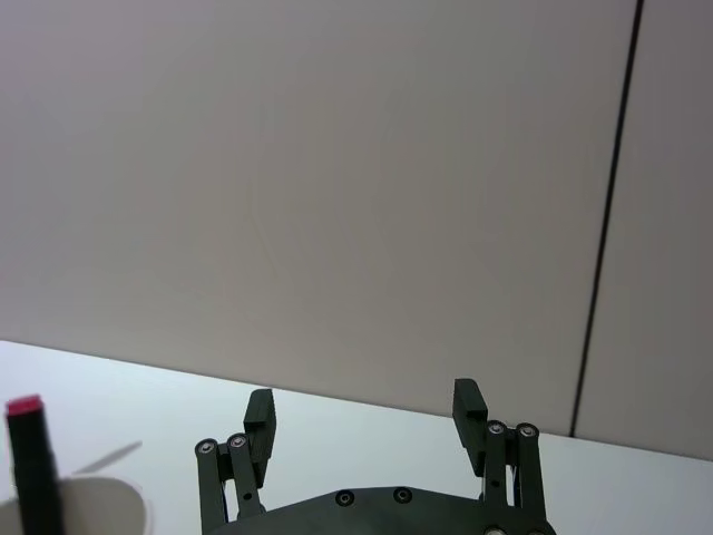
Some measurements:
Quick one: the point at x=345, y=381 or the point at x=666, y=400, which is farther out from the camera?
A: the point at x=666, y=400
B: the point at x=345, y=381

B

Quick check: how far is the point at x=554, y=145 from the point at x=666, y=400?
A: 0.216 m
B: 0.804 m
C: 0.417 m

A

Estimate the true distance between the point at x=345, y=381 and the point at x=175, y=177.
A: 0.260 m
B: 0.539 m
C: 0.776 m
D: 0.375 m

A

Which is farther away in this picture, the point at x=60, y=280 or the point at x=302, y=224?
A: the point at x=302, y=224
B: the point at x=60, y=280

B

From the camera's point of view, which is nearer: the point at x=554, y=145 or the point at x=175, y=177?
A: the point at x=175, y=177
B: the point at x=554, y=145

B

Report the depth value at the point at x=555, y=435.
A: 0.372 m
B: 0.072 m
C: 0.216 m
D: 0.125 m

A

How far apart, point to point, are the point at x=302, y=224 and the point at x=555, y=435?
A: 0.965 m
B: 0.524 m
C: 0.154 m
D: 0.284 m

D

